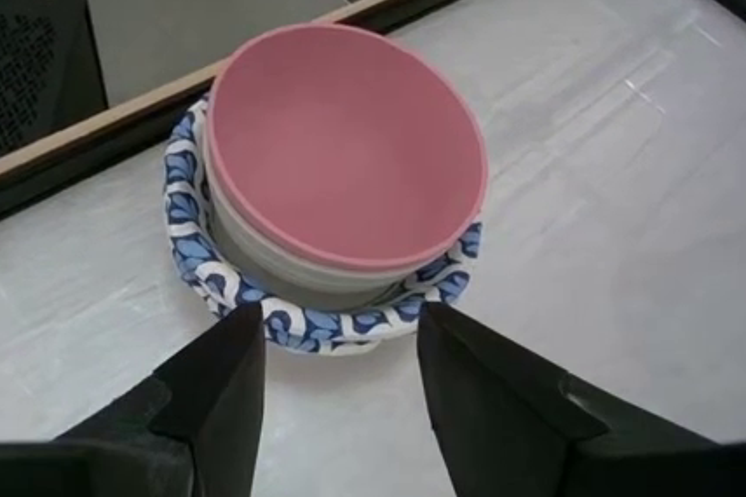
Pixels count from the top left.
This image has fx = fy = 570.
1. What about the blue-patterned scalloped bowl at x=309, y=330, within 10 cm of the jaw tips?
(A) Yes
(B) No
B
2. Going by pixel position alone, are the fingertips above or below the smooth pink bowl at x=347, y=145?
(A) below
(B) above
A
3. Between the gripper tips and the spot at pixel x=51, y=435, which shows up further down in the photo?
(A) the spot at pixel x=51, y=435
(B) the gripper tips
A
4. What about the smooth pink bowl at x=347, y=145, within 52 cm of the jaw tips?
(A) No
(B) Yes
B
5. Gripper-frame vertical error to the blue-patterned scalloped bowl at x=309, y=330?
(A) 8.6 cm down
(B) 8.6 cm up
A
